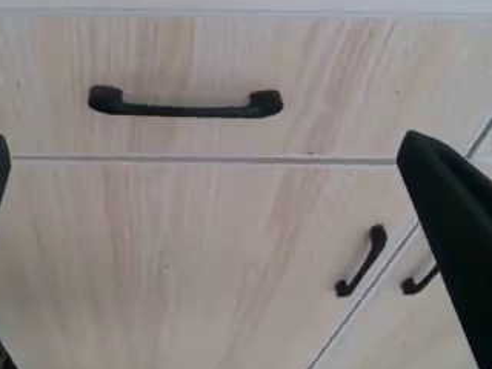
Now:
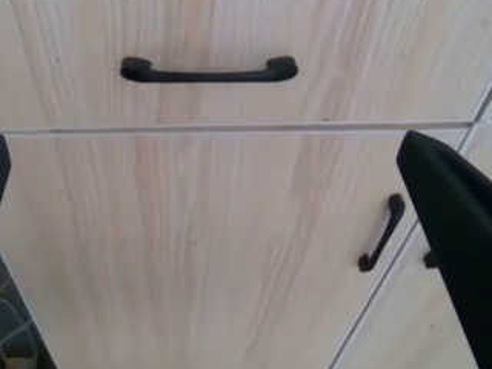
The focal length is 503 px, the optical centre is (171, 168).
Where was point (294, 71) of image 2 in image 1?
[279, 107]
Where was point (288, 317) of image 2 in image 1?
[261, 335]
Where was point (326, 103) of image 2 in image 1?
[311, 138]
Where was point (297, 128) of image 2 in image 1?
[279, 159]
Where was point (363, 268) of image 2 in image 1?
[340, 293]
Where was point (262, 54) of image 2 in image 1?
[244, 87]
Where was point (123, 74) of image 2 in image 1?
[91, 104]
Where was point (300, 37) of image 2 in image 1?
[287, 71]
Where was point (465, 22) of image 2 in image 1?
[464, 61]
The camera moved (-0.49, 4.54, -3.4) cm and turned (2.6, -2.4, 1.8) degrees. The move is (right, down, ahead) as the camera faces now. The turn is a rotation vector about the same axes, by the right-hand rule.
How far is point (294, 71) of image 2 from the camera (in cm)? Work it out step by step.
Match in image 1: (279, 107)
Lens distortion: small
Without the rotation = (279, 107) rotated by (-2.6, 2.4, -1.8) degrees = (299, 126)
Shift in y = 126 - 71 = 55 px
Pixels from centre = 126 - 168 = -42 px
Depth = (focal length · move down - pixels from centre · move ahead) / shift = (503 · 4.54 - (-42) · (-3.4)) / 55 = (2283.62 - 142.8) / 55 = 2140.82 / 55 = 38.9 cm
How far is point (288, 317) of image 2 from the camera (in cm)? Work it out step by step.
Match in image 1: (261, 335)
Lens distortion: small
Without the rotation = (261, 335) rotated by (-2.6, 2.4, -1.8) degrees = (290, 359)
Shift in y = 359 - 317 = 42 px
Pixels from centre = 359 - 168 = 191 px
Depth = (focal length · move down - pixels from centre · move ahead) / shift = (503 · 4.54 - 191 · (-3.4)) / 42 = (2283.62 - (-649.4)) / 42 = 2933.02 / 42 = 69.8 cm
